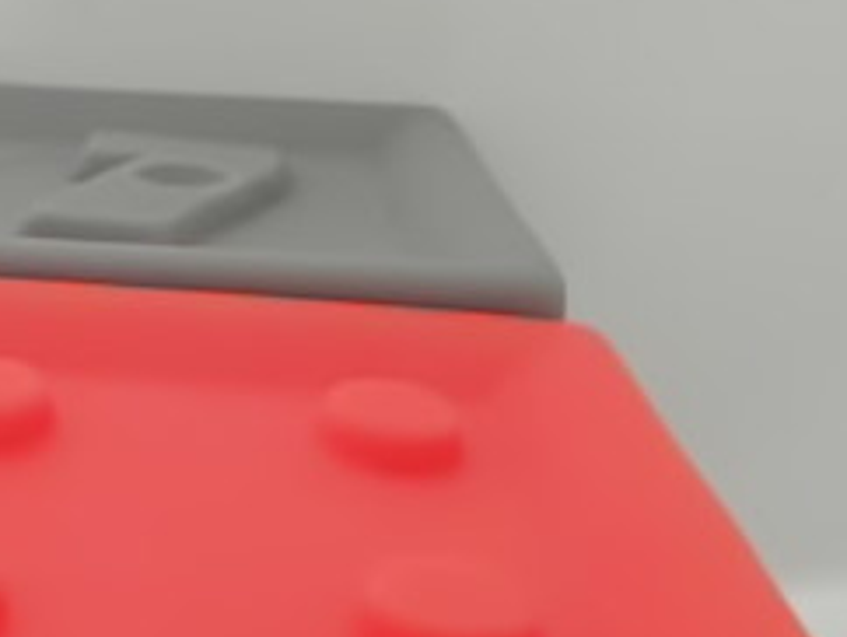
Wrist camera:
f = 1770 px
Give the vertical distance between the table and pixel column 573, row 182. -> It's 0 mm up.
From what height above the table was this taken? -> It's 163 mm up.
